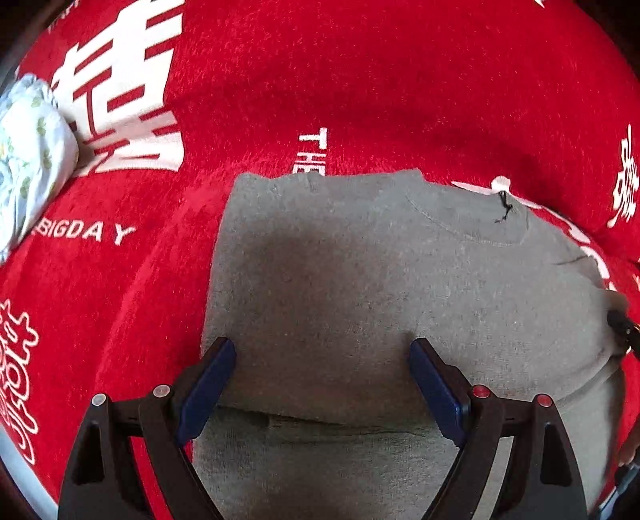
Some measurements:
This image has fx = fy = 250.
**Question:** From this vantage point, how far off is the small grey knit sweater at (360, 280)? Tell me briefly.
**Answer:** About 147 mm.

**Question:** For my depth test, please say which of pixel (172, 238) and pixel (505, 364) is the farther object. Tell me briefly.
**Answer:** Farther: pixel (172, 238)

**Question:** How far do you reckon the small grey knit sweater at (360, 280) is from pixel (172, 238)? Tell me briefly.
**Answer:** ~168 mm

